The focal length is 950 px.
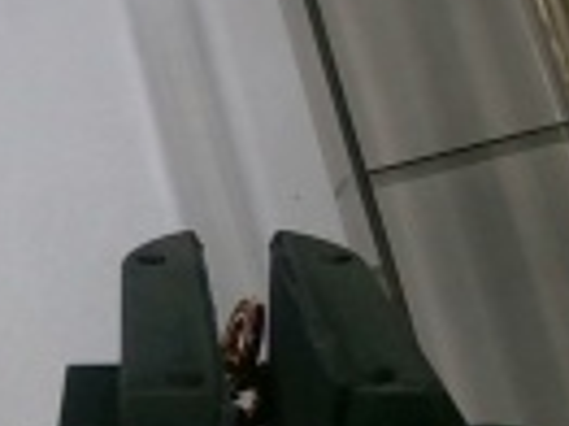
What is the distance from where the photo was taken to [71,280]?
225mm

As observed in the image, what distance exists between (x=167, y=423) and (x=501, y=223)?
0.181 m

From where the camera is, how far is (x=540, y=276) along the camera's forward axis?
243 mm

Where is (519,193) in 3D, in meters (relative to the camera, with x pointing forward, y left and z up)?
(0.246, -0.057, 0.005)

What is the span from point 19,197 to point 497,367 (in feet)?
0.406

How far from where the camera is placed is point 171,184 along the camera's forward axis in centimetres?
23.4

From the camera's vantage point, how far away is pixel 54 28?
9.32 inches

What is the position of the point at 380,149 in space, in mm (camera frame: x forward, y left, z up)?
(243, -23, 16)

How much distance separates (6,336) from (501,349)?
120mm

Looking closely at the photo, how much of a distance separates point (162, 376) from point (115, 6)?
180mm

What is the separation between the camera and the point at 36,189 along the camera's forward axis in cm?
22.8

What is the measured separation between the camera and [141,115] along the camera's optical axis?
0.236 meters

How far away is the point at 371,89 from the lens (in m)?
0.246

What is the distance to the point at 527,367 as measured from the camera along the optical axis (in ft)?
0.781

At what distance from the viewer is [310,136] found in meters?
0.242

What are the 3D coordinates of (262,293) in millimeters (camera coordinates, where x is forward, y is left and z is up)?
(234, 6, -20)
